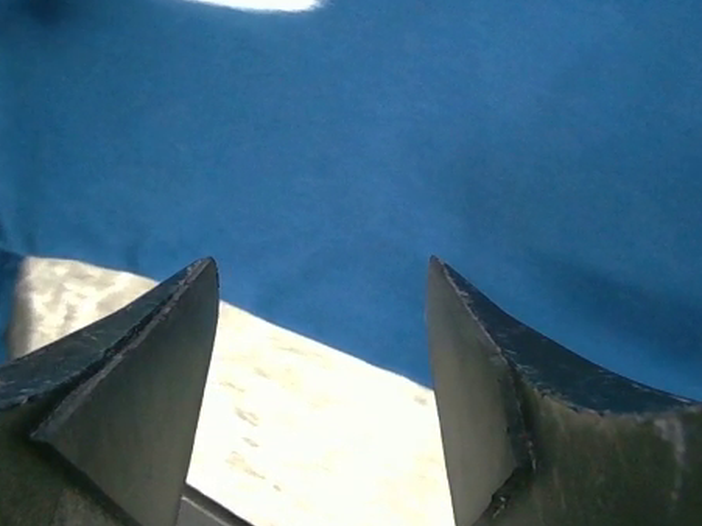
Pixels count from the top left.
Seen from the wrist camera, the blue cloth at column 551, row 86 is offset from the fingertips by 6.8 cm right.
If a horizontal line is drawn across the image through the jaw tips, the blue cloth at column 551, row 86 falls above it.
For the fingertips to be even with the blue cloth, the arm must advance 6.3 cm.
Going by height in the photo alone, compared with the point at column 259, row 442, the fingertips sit higher.
